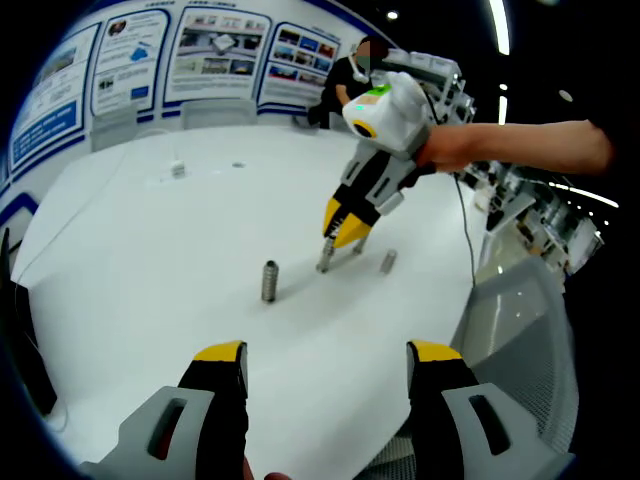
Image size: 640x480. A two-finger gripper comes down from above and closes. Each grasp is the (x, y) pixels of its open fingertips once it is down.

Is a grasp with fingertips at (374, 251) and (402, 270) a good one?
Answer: Yes

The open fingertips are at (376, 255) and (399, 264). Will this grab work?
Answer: Yes

